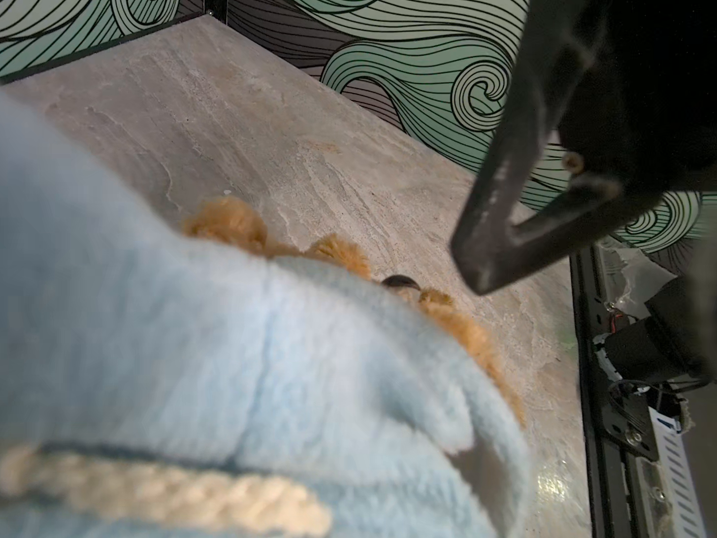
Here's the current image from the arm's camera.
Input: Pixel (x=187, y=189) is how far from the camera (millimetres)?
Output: 347 mm or so.
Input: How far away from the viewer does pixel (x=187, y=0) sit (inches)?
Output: Estimated at 22.4 in.
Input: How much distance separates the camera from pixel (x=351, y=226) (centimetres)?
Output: I'd estimate 40.9 cm.
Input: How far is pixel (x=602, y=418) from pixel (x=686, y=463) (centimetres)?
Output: Best guess: 11.9 cm.
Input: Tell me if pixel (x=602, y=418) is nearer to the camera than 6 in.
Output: No
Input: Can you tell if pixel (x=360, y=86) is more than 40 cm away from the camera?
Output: Yes
